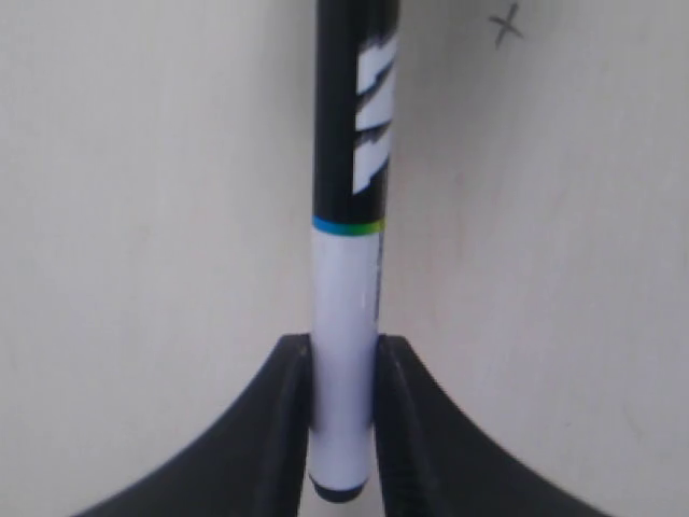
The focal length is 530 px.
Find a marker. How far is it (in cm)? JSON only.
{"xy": [357, 29], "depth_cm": 8.3}
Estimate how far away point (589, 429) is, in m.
0.147
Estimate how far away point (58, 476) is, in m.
0.227
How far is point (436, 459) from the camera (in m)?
0.072
